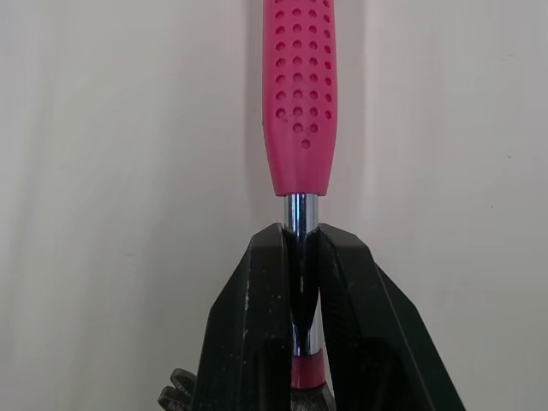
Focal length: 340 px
the hammer located at (300, 95) depth value (cm): 9.5
the spot at (96, 179) depth from viewpoint (cm): 12.6
the hammer located at (300, 95) ↔ the spot at (109, 219) distance (cm): 8.2
depth reading for the spot at (147, 139) (cm): 12.8
distance from camera to the spot at (322, 280) (cm): 8.2
